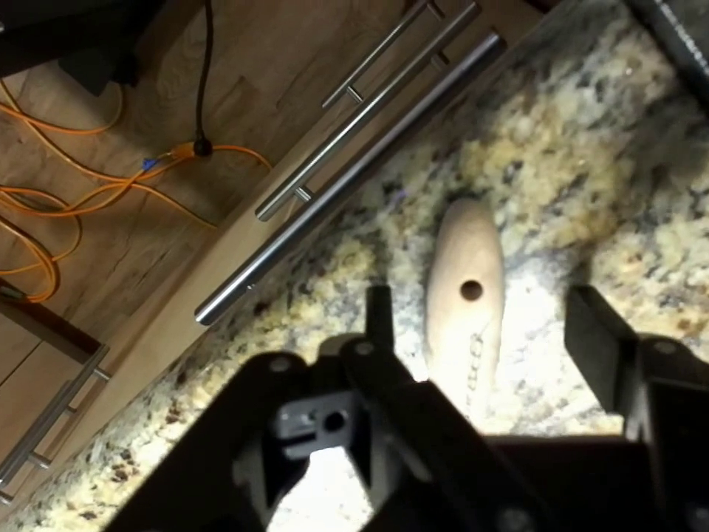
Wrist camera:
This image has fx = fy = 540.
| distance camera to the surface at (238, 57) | 98.2 cm |
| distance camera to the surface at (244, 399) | 10.4 cm |
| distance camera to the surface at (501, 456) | 7.9 cm |
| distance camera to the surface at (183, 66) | 99.1 cm |
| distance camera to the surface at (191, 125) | 104.3 cm |
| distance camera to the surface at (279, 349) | 19.5 cm |
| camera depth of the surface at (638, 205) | 15.3 cm |
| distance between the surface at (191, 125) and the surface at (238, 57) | 15.9 cm |
